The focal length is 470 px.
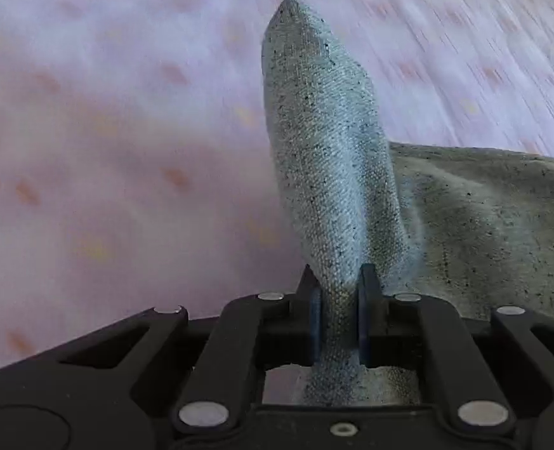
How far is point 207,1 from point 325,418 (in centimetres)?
33.4

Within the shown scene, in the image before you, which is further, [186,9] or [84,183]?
[186,9]

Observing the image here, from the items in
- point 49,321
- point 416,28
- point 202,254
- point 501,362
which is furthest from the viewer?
point 416,28

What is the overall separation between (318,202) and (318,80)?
0.136 ft

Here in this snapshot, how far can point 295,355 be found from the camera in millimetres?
101

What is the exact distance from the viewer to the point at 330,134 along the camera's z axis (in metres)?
0.145

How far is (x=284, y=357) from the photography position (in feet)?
0.331

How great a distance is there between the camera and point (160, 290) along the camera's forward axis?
213 millimetres

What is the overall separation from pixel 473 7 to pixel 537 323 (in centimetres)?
44.1

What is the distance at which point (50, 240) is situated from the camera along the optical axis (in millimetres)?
214

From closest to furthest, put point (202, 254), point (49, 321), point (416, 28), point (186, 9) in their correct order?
point (49, 321) → point (202, 254) → point (186, 9) → point (416, 28)

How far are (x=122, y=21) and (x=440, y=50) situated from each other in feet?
0.829

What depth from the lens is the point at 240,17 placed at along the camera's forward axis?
326 millimetres

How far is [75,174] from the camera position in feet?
0.769

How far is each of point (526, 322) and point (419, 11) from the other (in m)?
0.379

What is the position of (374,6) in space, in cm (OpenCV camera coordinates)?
(8.0, -18.7, 37.3)

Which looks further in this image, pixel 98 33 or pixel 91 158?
pixel 98 33

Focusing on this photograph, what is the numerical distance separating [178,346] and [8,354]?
149 millimetres

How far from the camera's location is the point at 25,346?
191 millimetres

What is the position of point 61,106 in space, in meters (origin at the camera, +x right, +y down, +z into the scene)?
(-0.129, -0.065, 0.255)

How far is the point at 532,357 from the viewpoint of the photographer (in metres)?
0.072

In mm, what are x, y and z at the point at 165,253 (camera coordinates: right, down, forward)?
(-53, 14, 223)
